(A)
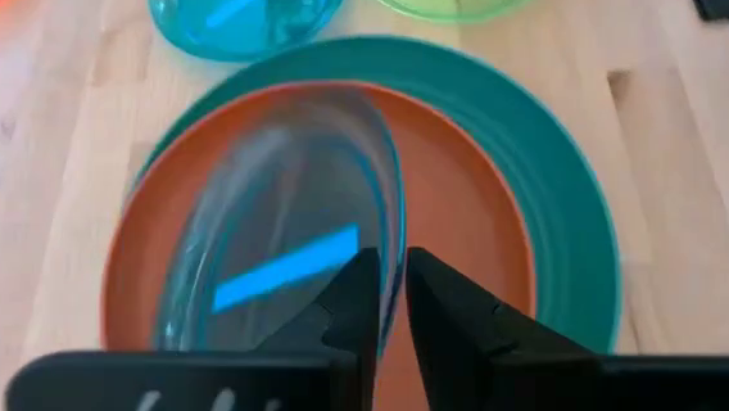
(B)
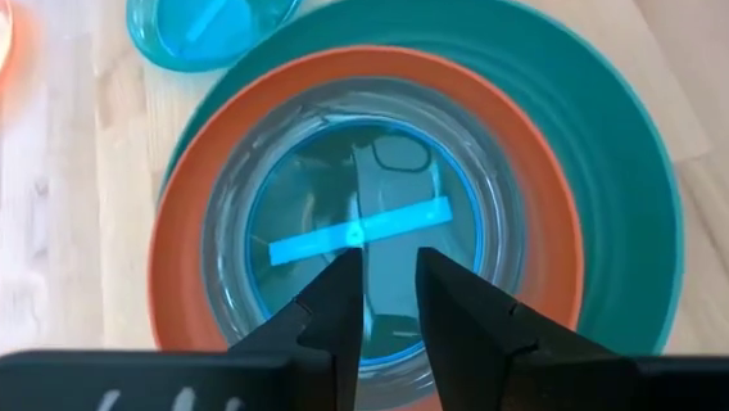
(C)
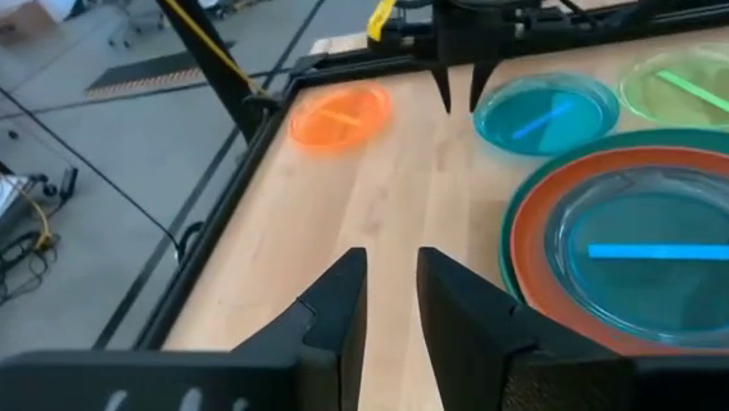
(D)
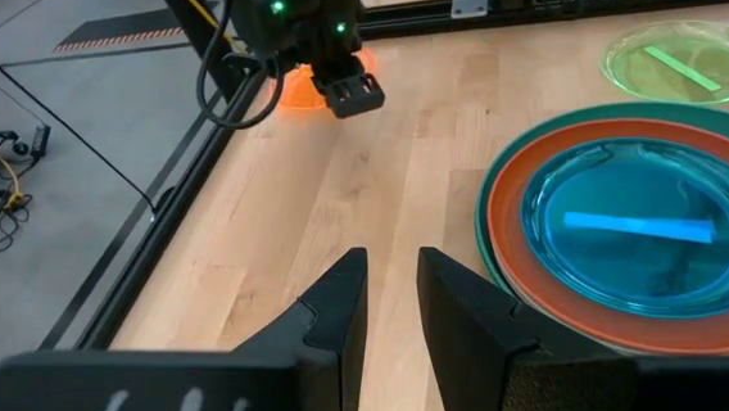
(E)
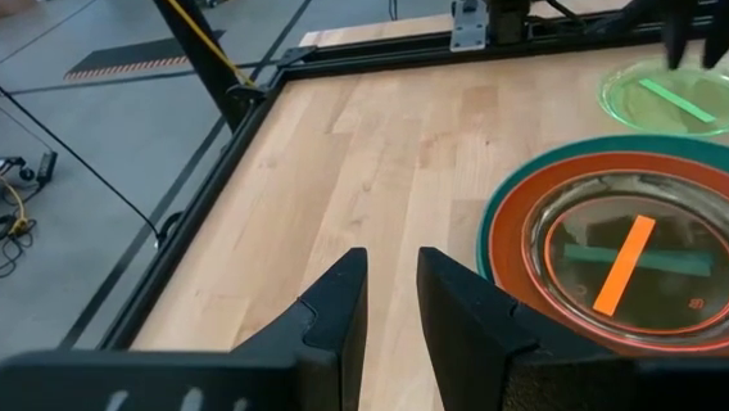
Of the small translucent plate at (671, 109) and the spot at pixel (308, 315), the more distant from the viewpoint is the small translucent plate at (671, 109).
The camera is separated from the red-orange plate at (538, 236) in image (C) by 13.5 inches.
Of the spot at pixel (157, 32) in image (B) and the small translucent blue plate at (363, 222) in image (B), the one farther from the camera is the spot at pixel (157, 32) in image (B).
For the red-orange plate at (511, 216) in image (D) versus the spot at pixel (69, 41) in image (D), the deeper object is the spot at pixel (69, 41) in image (D).
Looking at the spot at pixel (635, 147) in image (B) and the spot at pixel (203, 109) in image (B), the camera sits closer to the spot at pixel (635, 147) in image (B).
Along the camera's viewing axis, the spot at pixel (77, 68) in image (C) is 186.6 inches out.
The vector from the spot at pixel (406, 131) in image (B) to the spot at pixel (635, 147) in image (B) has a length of 4.0 inches.
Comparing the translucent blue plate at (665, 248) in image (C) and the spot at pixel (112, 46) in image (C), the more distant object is the spot at pixel (112, 46) in image (C).
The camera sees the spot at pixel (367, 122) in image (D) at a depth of 21.0 inches.
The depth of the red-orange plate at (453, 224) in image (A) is 8.0 inches.
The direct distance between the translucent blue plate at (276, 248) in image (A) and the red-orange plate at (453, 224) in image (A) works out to 3.5 inches.
